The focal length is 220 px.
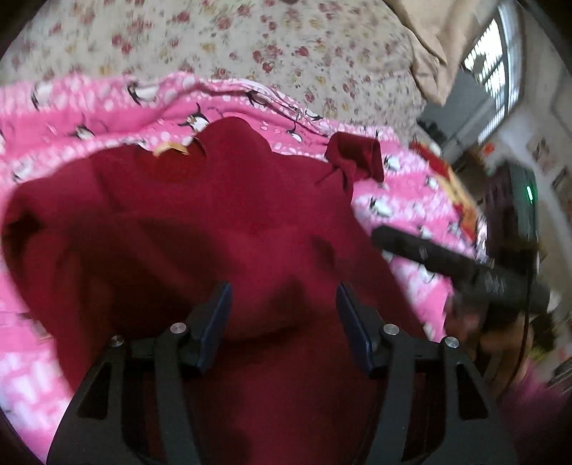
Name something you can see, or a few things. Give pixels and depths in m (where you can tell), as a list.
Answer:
- pink penguin blanket (72, 118)
- dark red sweatshirt (214, 222): 0.199 m
- beige curtain (429, 32)
- window (501, 53)

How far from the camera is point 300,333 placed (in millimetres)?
165

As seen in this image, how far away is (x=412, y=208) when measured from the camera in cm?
43.6

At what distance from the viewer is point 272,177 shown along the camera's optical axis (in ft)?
0.85

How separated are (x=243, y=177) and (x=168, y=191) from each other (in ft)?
0.29

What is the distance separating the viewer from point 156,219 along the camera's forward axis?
17.2 centimetres

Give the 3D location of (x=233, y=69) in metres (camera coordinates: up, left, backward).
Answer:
(0.285, 0.085, -0.297)

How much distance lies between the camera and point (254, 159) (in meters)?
0.26

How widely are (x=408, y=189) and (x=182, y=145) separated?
1.659 feet

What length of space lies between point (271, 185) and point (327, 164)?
159mm

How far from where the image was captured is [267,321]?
0.16 meters

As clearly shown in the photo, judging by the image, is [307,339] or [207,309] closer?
[207,309]

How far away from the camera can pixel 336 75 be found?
42.2 cm

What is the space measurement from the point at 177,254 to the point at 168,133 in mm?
210

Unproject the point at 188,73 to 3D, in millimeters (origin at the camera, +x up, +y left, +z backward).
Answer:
(235, 137, -235)

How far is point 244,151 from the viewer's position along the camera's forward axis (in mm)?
261

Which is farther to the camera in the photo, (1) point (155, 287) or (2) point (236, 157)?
(2) point (236, 157)

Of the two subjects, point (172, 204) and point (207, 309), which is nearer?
point (207, 309)
